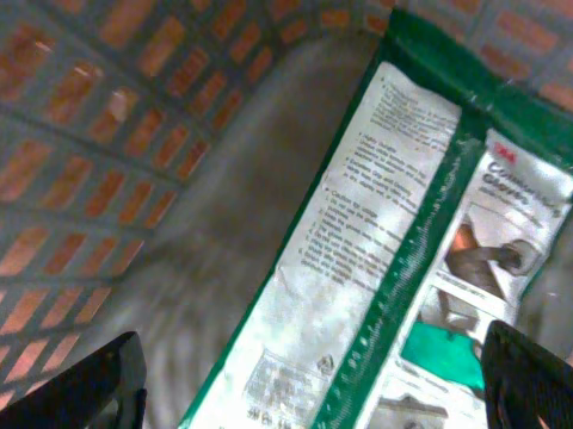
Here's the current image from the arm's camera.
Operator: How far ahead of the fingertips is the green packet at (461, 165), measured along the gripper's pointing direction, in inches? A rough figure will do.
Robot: About 5 in.
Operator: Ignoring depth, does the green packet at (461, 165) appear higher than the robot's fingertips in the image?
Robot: Yes.
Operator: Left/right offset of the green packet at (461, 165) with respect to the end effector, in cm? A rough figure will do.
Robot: Right: 8 cm.
